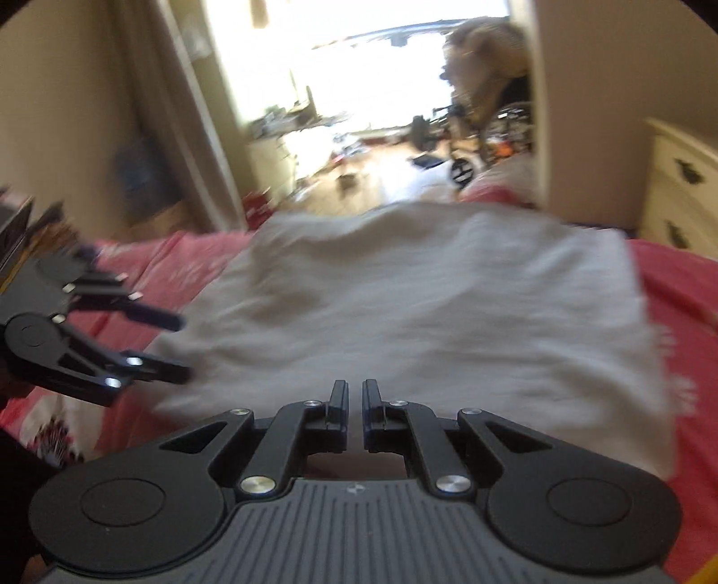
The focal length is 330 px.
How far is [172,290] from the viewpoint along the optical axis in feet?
1.27

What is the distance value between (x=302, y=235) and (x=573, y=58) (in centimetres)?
110.8

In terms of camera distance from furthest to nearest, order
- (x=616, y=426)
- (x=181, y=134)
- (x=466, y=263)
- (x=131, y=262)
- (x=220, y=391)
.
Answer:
(x=181, y=134) → (x=131, y=262) → (x=466, y=263) → (x=220, y=391) → (x=616, y=426)

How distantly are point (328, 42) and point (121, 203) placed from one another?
218.5 cm

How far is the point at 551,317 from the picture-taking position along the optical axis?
213mm

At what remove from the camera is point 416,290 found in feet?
0.89

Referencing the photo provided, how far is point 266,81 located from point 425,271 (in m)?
2.10

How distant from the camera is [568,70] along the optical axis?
728 millimetres

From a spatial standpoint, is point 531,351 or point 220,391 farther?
point 220,391

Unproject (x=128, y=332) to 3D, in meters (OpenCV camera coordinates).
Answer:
(-0.276, 0.030, 0.338)

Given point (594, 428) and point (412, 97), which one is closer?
point (594, 428)

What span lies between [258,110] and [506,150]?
149.6cm

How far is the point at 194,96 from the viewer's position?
3.894 feet

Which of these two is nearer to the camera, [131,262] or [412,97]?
[131,262]

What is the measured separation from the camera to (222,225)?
160.0cm

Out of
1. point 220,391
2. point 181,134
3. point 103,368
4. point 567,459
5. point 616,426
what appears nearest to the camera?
point 567,459

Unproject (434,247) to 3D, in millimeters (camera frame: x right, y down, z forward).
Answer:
(71, -56, 301)

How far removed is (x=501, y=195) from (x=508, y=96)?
467mm

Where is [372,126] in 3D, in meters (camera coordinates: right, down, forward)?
(0.137, -1.642, 2.740)

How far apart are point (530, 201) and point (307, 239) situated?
1233mm

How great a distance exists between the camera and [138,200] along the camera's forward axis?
1351 millimetres

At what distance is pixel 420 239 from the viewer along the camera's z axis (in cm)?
31.4

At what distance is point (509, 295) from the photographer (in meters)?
0.24
